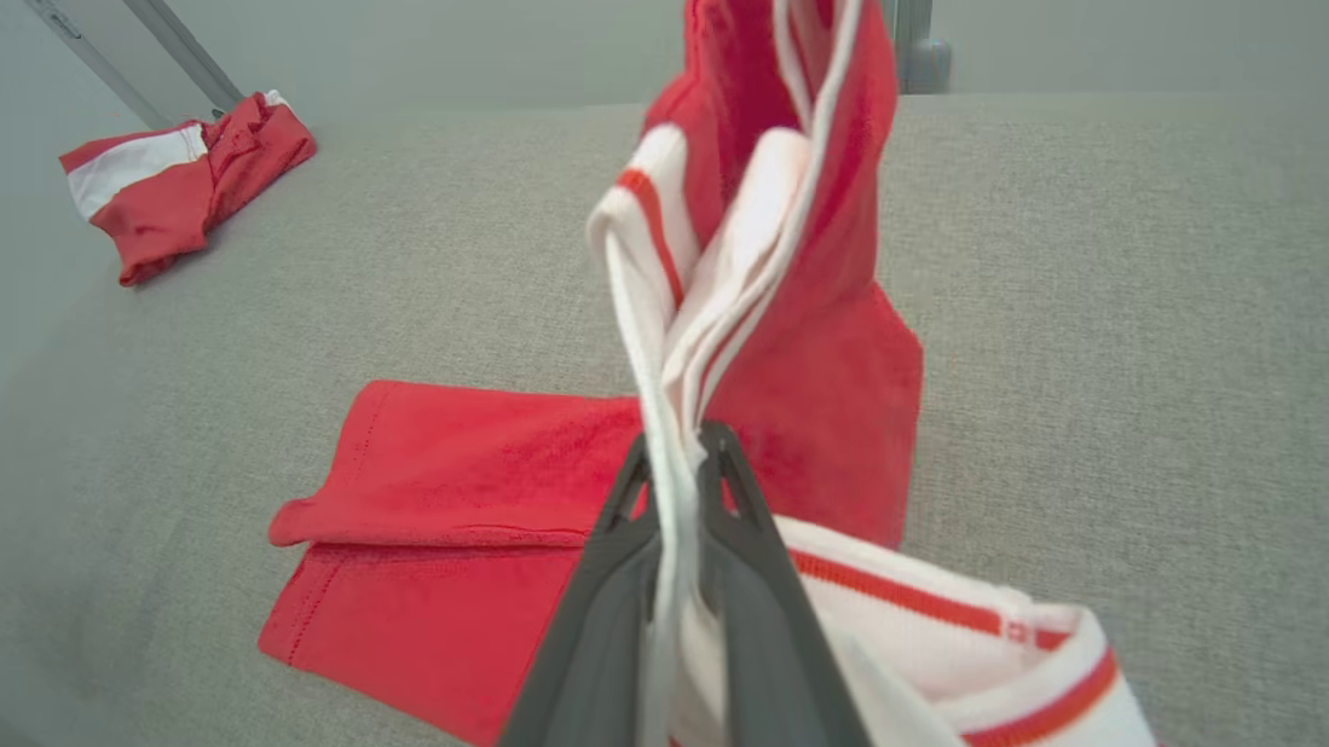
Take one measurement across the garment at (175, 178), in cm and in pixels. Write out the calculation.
Real span ≈ 18.9 cm
Opposite edges: (93, 223), (293, 114)
Apparent span = √((293 - 93)² + (223 - 114)²) = 228 px
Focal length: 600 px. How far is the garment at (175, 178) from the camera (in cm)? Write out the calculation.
Depth = focal length · real span / apparent span = 600 · 18.9 / 228 = 49.7 cm
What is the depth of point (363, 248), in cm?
39.7
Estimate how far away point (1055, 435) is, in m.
0.23
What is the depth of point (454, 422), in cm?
28.7
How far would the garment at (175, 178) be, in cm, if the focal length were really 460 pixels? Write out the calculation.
Depth = focal length · real span / apparent span = 460 · 18.9 / 228 = 38.1 cm
